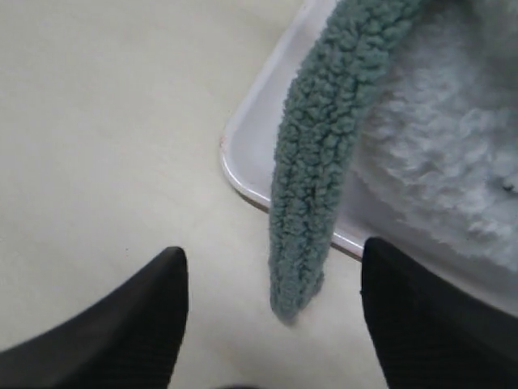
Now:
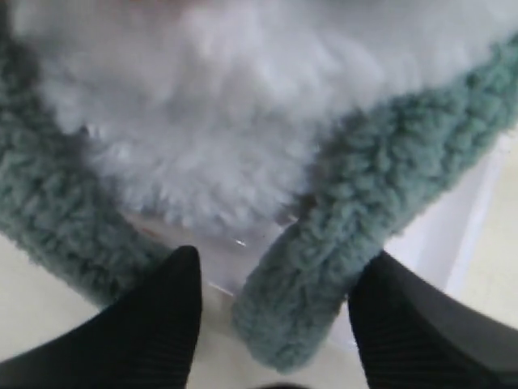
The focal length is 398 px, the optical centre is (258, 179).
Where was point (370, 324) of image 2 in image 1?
on the gripper
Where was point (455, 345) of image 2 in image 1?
on the gripper
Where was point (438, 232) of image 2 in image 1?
out of view
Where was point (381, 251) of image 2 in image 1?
on the gripper
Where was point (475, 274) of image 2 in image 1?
out of view
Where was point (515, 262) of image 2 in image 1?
out of view
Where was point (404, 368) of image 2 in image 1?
on the gripper
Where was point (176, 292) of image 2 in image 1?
on the gripper
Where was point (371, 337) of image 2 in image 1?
on the gripper
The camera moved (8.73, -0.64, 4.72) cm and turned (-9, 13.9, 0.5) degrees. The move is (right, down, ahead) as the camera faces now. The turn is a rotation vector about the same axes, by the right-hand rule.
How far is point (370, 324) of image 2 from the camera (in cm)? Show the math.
Match in image 1: it moves with the camera, so can't triangulate
Estimated depth ≈ 9.9 cm
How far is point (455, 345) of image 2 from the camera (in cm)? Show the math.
Match in image 1: it moves with the camera, so can't triangulate
Estimated depth ≈ 6.2 cm
